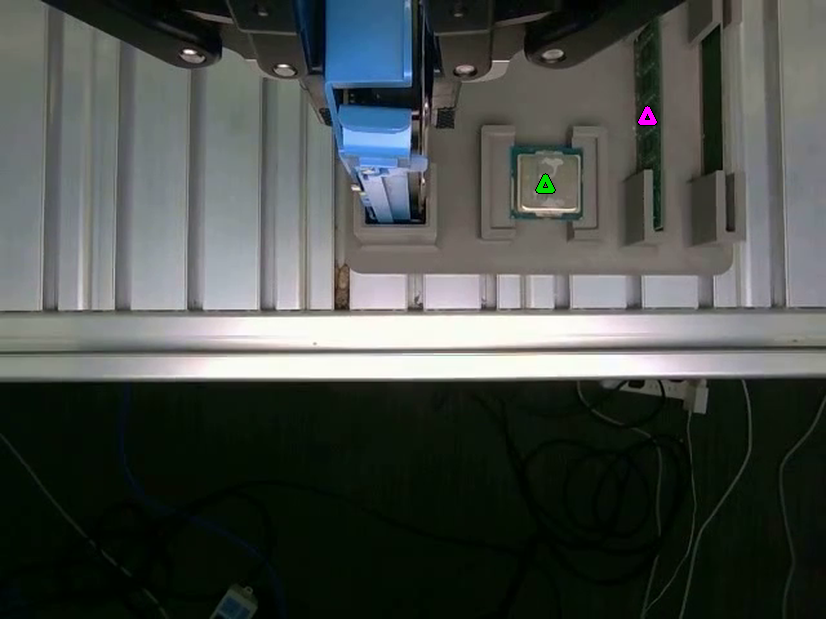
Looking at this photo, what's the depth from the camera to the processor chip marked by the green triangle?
260 mm from the camera.
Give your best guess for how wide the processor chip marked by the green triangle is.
36 mm
